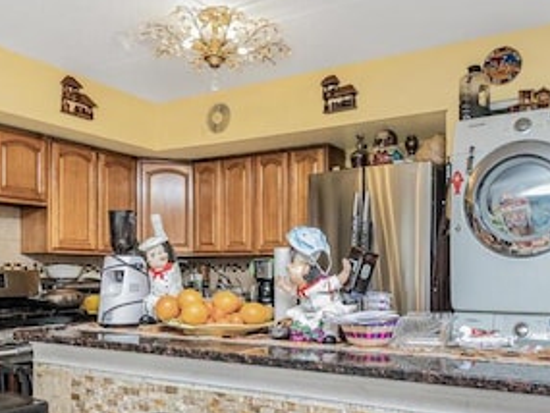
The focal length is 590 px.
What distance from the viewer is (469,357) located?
1.43 metres

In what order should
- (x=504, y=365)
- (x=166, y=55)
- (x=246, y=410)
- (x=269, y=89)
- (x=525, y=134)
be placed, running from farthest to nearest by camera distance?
(x=269, y=89), (x=166, y=55), (x=525, y=134), (x=246, y=410), (x=504, y=365)

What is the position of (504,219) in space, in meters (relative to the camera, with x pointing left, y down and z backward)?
(-1.17, 0.07, -2.91)

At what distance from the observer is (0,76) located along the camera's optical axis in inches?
141

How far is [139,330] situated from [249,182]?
249 cm

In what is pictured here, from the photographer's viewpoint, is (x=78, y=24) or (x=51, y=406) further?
(x=78, y=24)

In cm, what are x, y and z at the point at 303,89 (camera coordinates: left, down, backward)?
(-20, -73, -388)

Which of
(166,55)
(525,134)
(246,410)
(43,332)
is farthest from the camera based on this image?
(166,55)

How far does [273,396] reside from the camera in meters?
1.64

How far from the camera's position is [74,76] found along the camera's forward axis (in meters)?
4.00

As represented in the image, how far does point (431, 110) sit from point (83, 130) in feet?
7.39

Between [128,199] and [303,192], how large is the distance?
54.6 inches

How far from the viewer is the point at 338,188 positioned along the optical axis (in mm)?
3674

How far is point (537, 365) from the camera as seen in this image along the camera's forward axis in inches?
52.1

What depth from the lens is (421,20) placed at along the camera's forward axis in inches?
120

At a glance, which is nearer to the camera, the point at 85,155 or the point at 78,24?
the point at 78,24

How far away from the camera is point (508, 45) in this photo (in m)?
3.12

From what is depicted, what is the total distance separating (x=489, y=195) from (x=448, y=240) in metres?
0.38

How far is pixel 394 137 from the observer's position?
3.86 meters

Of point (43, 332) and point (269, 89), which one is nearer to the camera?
point (43, 332)

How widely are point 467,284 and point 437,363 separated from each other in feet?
5.72

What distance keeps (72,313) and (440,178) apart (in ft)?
8.19

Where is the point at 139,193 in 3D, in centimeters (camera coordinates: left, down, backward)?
(103, -7, -469)
